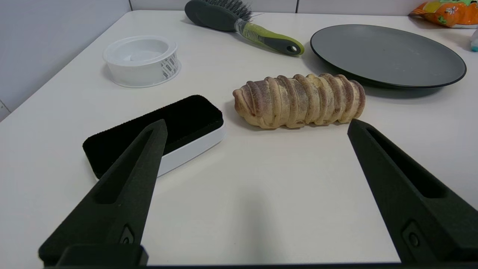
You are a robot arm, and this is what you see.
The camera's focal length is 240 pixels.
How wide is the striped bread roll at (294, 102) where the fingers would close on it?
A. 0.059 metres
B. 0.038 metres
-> A.
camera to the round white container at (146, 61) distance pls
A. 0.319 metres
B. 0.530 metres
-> A.
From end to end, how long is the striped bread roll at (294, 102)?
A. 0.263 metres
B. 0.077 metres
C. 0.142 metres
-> C.
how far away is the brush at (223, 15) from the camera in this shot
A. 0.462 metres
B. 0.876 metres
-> A.
